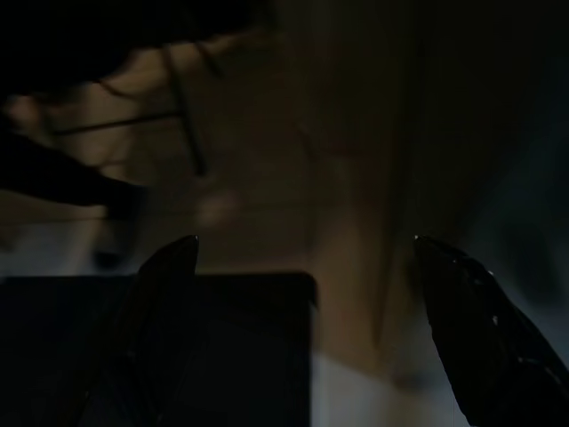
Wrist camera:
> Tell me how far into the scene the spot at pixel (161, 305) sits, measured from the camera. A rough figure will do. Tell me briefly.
The spot at pixel (161, 305) has a depth from the camera of 0.08 metres.
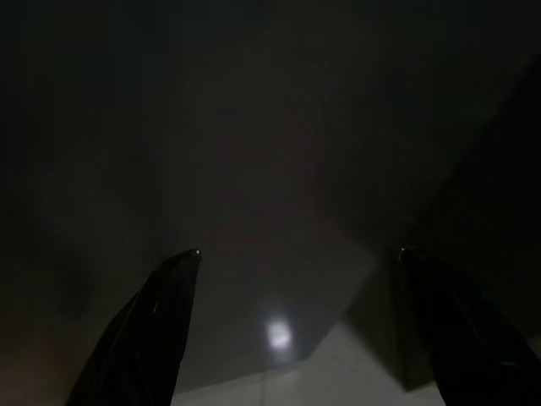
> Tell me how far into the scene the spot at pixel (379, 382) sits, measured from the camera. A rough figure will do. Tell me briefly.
The spot at pixel (379, 382) has a depth from the camera of 0.79 metres.
